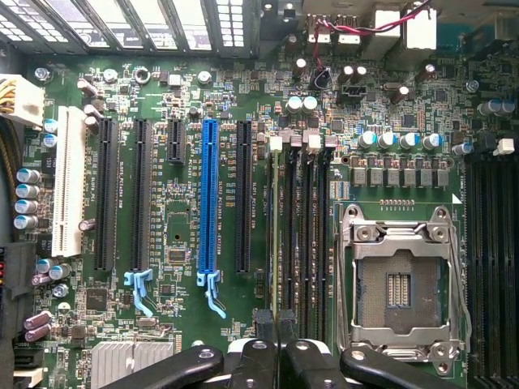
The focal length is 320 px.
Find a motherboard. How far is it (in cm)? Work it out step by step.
Pixel: (213, 194)
Endpoints: (17, 217), (465, 215)
Size in pixels = √((465 − 17)² + (217 − 215)²) = 448 px
Physical size ≈ 27.5 cm
Depth = focal length × physical size / size in pixels = 320 × 27.5 / 448 = 19.6 cm
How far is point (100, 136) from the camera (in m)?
0.189
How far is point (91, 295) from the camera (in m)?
0.192
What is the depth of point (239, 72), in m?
0.203
